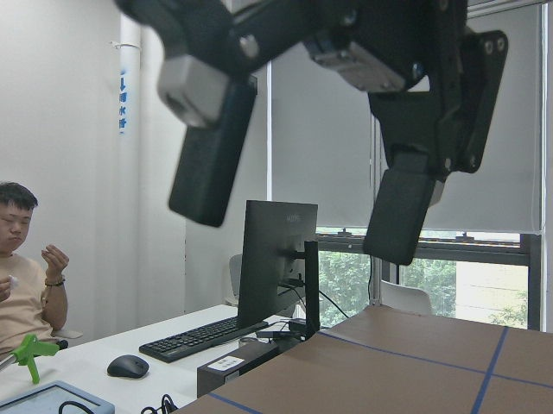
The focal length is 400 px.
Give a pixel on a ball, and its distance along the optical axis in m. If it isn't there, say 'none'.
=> none
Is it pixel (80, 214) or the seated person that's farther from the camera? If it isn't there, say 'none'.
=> pixel (80, 214)
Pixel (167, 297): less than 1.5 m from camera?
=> no
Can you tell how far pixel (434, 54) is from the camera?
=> 0.2 m
